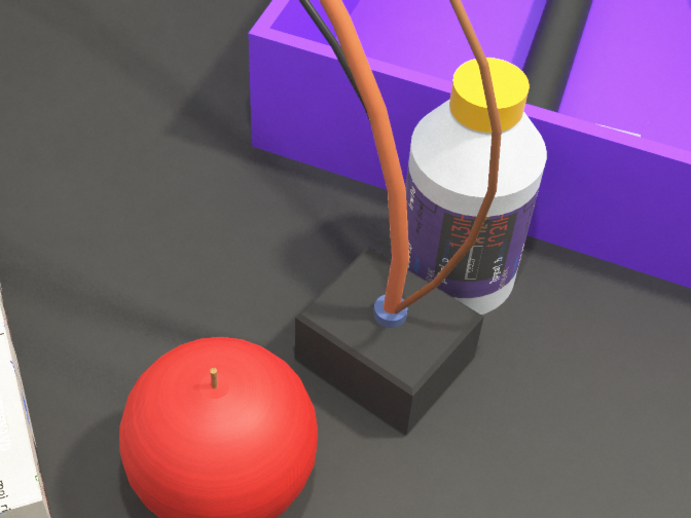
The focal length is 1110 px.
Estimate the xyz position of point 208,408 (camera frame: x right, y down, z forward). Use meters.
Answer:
(-0.049, 0.054, 0.399)

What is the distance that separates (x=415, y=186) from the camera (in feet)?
1.549

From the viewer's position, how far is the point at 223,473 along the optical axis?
15.54 inches

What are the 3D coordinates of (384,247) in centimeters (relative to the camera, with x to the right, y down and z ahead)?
(1.9, -0.6, 54.2)

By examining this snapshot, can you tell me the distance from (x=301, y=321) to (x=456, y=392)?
0.077 m

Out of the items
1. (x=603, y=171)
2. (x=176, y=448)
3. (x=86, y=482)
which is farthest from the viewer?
(x=603, y=171)

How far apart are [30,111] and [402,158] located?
20.5 centimetres

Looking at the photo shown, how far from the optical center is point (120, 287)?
1.705 feet

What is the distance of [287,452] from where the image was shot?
0.406 meters

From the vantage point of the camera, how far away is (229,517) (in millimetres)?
404

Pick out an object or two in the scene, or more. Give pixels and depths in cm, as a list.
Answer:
- bottle (463, 182): 45.3 cm

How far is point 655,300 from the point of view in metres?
0.528

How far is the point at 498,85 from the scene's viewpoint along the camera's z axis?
0.442 meters

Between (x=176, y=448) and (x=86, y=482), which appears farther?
(x=86, y=482)

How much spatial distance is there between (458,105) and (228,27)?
0.792ft

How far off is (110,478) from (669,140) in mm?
338

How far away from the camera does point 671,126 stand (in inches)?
23.62

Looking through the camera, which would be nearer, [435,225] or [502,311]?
[435,225]
